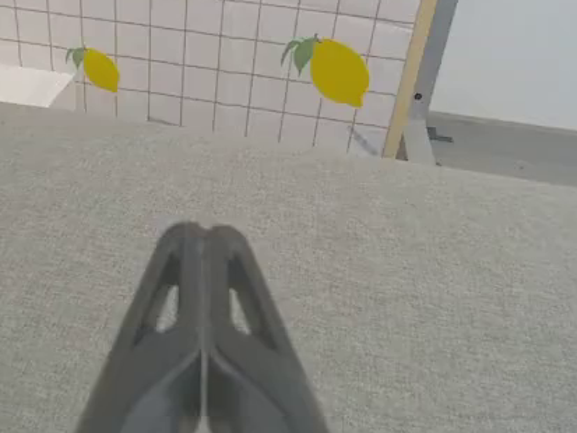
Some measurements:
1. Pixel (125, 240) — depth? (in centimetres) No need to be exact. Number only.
32
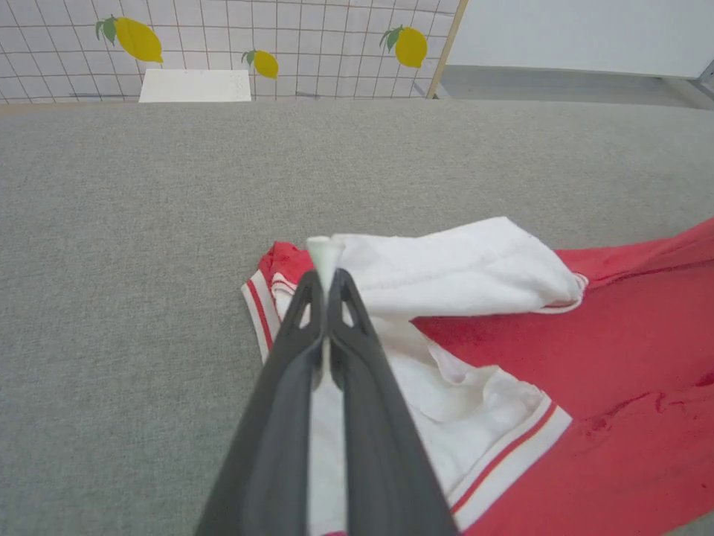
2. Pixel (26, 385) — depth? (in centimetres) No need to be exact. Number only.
17
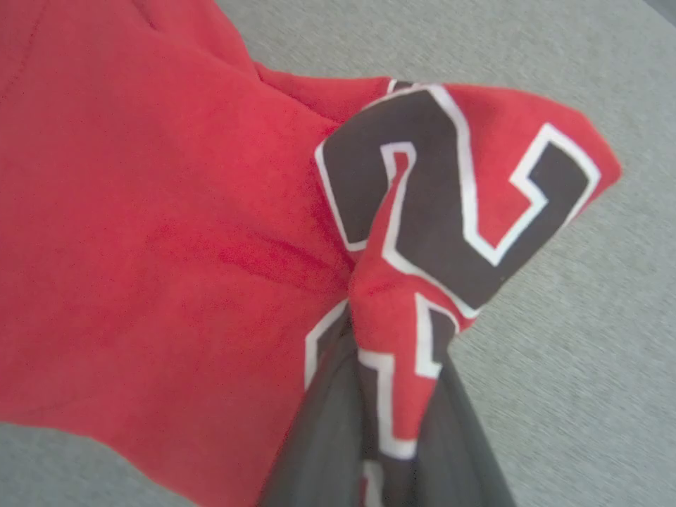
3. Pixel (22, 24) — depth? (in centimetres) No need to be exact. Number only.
14
